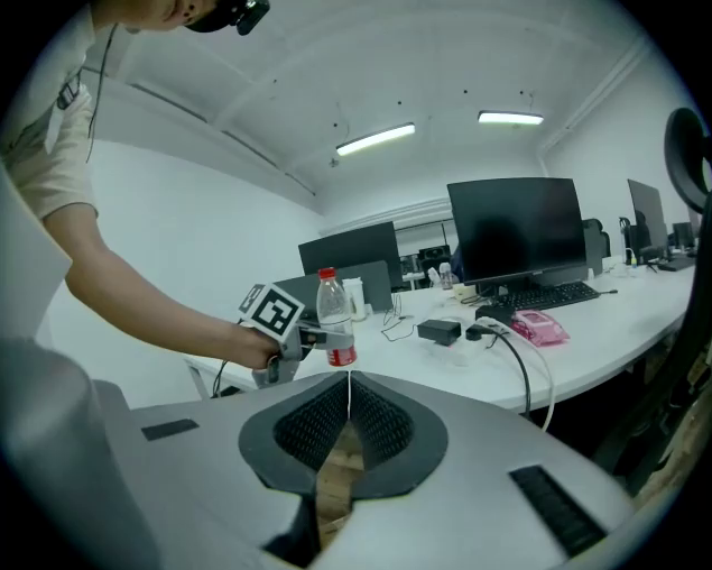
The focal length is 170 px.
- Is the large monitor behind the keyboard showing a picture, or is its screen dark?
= Its screen is dark
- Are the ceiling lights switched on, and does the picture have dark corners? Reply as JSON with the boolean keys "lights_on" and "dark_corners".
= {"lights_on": true, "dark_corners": true}
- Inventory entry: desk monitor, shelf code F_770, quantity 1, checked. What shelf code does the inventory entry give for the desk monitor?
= F_770
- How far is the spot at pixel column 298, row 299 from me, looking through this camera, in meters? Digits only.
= 0.953
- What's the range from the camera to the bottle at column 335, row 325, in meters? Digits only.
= 0.308
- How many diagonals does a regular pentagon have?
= A regular pentagon has five diagonals.
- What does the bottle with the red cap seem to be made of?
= It seems to be made of clear plastic.
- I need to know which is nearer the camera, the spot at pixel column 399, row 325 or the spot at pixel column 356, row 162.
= spot at pixel column 399, row 325
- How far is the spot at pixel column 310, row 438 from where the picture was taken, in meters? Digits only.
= 0.062
